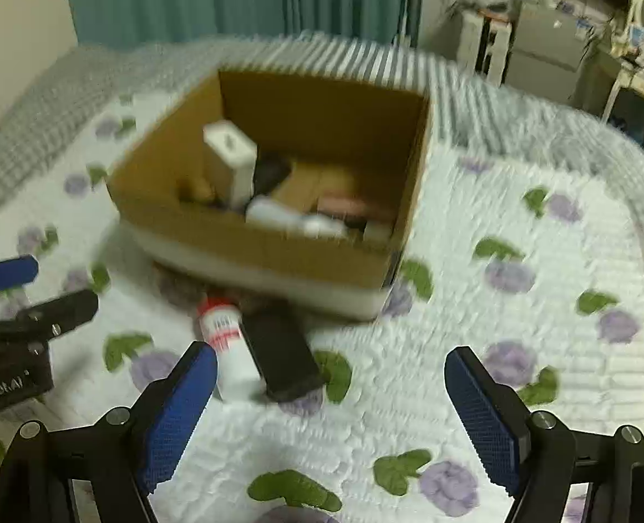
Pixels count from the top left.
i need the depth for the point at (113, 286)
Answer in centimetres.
27.7 centimetres
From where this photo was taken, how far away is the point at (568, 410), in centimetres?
18.9 centimetres
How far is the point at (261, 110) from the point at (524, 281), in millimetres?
313 millimetres
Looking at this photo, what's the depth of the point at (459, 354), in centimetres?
10.3 centimetres
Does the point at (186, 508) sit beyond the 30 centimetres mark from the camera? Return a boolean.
False
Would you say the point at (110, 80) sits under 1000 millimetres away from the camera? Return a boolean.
True
